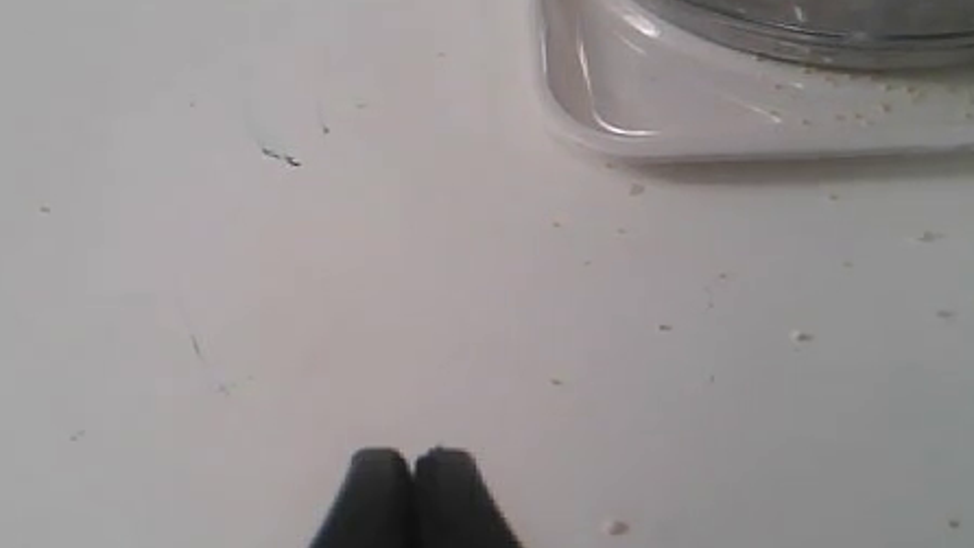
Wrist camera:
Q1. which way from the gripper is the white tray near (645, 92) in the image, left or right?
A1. right

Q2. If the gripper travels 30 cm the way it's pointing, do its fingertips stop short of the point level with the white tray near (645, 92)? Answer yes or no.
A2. No

